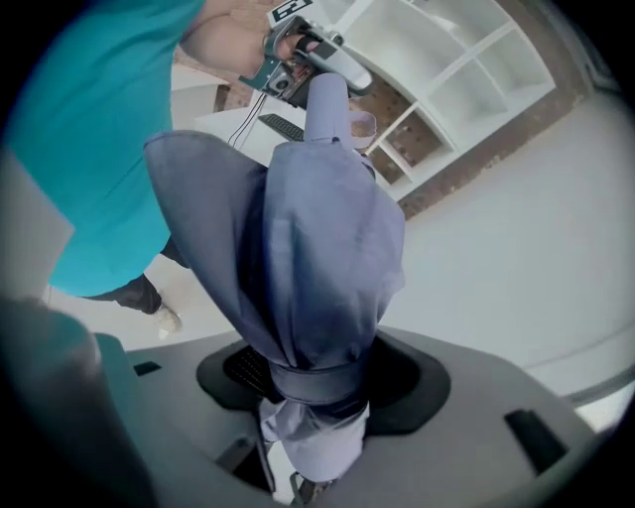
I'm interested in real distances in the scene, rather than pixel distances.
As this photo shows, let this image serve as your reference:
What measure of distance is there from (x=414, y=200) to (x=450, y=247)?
1.700ft

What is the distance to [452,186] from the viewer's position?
77.6 centimetres

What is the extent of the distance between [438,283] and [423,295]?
0.089 m

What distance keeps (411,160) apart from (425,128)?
21.6cm

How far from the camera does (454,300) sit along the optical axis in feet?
1.512

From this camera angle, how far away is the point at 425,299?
58.9 centimetres

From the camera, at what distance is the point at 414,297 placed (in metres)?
0.649

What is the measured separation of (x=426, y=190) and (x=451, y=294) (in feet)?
2.502

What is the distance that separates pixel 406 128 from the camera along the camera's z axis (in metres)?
0.664

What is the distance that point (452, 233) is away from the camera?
0.645 m

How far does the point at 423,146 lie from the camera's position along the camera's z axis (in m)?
0.687

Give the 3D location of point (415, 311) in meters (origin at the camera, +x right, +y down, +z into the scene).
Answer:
(0.441, 0.273, 0.597)

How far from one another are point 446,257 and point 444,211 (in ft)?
1.239

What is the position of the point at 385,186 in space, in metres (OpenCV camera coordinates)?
(0.442, -0.442, 0.912)

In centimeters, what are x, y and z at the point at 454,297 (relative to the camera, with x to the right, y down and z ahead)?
(54.4, 18.2, 46.8)

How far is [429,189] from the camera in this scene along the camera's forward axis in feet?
2.871

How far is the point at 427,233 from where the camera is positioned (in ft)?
2.712
